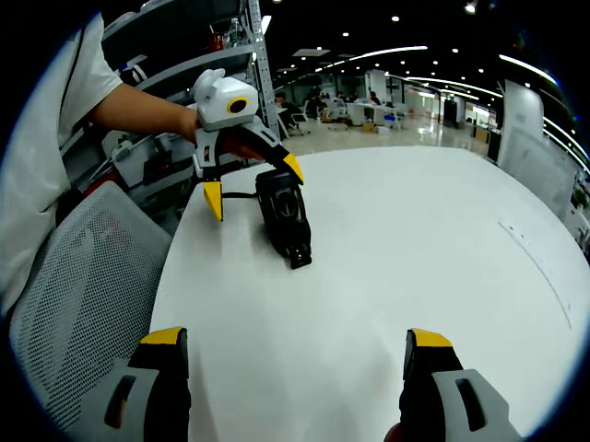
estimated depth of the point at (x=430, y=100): 3.5 metres.
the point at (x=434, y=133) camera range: 3.5 metres.
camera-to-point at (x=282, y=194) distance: 0.2 metres.
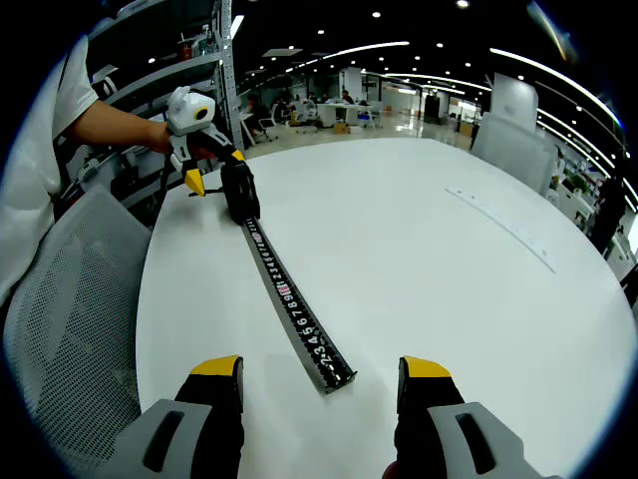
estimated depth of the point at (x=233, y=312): 0.2 metres.
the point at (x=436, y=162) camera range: 0.5 metres.
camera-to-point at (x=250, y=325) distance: 0.2 metres.
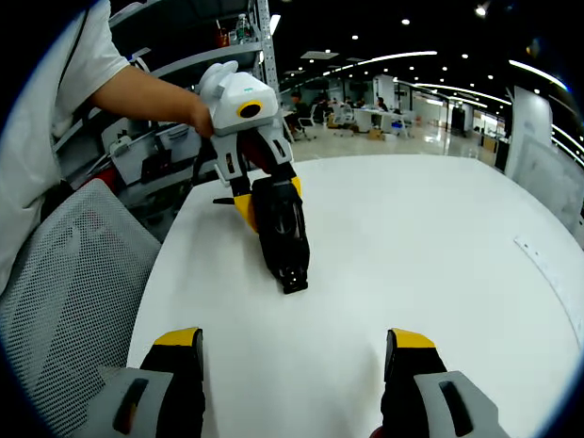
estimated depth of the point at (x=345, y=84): 4.7 metres.
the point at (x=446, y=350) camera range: 0.1 metres.
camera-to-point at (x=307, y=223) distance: 0.3 metres.
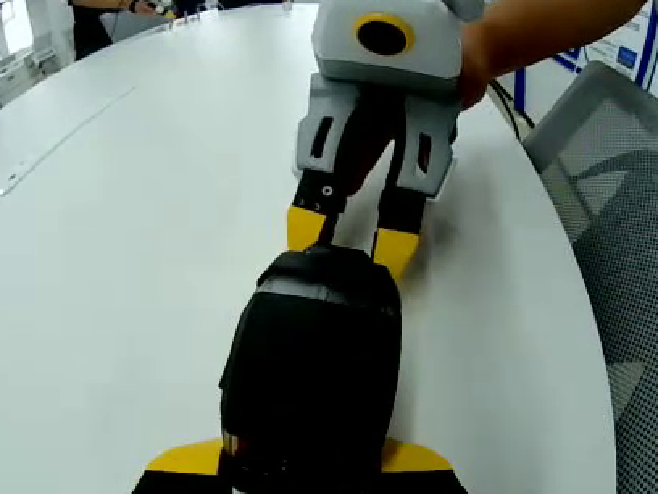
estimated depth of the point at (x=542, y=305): 0.2 metres.
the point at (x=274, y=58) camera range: 0.5 metres.
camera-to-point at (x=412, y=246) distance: 0.2 metres.
